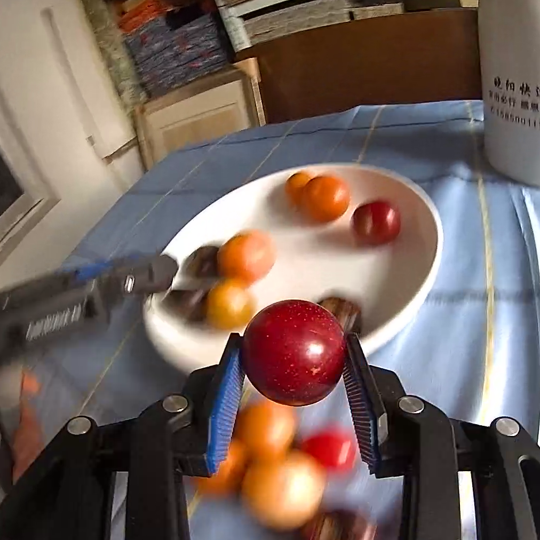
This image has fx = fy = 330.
Toward which side of the frame must the plate at 421,227 be moved to get to the red plum? Say left or right.
left
The plate at 421,227 is fixed in place. Closer to the camera or farther from it: which way does the red fruit at 330,447 have to go to reach it?
farther
Compared with the chestnut, is the plate at 421,227 further right or left in the photo?
right
